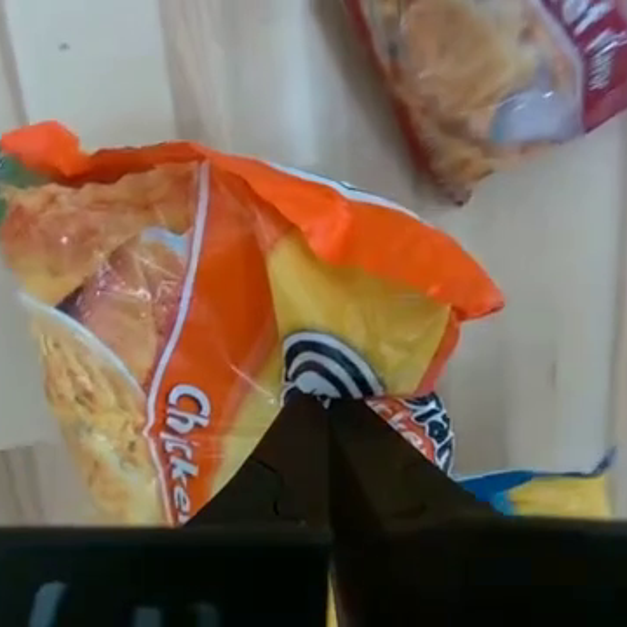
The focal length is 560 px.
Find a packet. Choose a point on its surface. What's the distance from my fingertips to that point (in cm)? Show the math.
Where the fingertips would meet: at (315, 412), depth ~ 10.9 cm
Packet: at (235, 286), depth ~ 11.4 cm
Ahead = object depth - fingertip depth = 11.4 - 10.9 = 0.5 cm
Right of the fingertips ~ -1.6 cm
Down from the fingertips ~ -2.5 cm
Total distance = sqrt(ahead**2 + right**2 + down**2) = sqrt(0.5**2 + (-1.6)**2 + (-2.5)**2) = 3.0 cm
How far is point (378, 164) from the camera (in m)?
0.184
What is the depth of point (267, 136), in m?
0.176
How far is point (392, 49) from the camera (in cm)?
15.8
